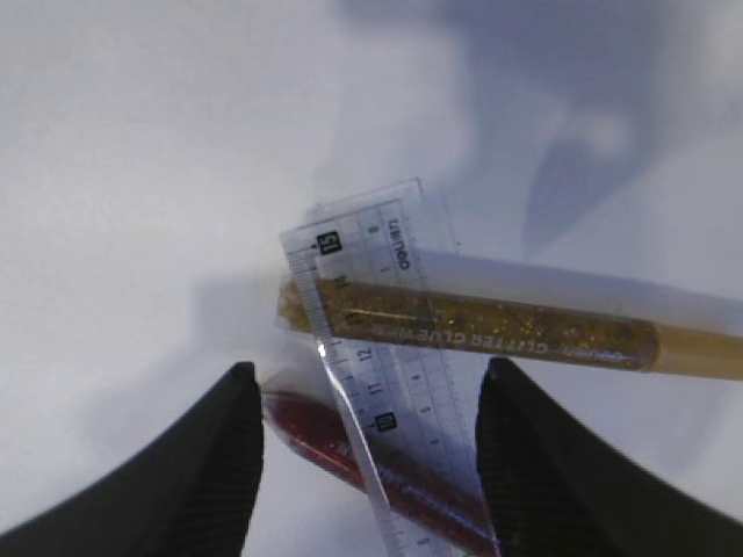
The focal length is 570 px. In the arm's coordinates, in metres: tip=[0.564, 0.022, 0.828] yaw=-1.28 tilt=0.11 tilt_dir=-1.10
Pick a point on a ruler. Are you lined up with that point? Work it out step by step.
Ruler: at (398, 393)
Where the gripper would land: (356, 317)
Gap right in the picture: about 0.012 m
Gap up in the picture: about -0.027 m
Picture right, in the arm's axes = (cos(yaw), sin(yaw)) = (cos(-1.28), sin(-1.28)) = (0.287, -0.958)
Picture up, in the arm's axes = (-sin(yaw), cos(yaw)) = (0.958, 0.287)
Move = gap right * picture right + gap up * picture up = 0.012 * (0.287, -0.958) + (-0.027) * (0.958, 0.287) = (-0.022, -0.019) m
New position = tip + move = (0.564, 0.022) + (-0.022, -0.019) = (0.542, 0.003) m
Length of the move = sqrt((-0.022)^2 + (-0.019)^2) = 0.029 m
Lined up (within 0.02 m)? 0.029 >= 0.02, so no
